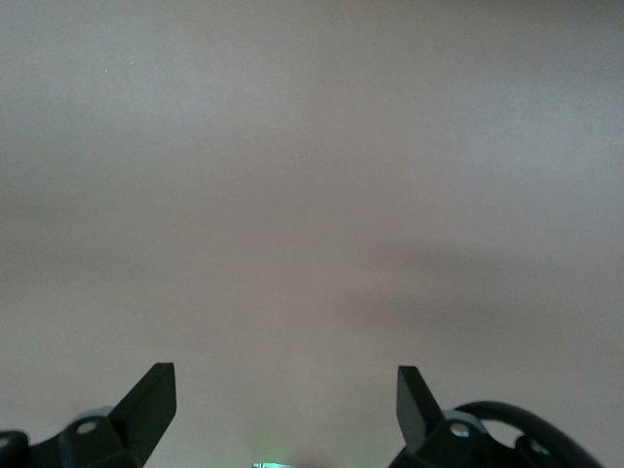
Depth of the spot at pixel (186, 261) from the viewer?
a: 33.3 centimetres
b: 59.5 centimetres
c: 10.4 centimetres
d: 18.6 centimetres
b
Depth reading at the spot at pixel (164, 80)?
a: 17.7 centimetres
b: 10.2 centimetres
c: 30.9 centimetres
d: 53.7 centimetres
d
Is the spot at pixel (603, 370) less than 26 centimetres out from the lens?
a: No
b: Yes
a
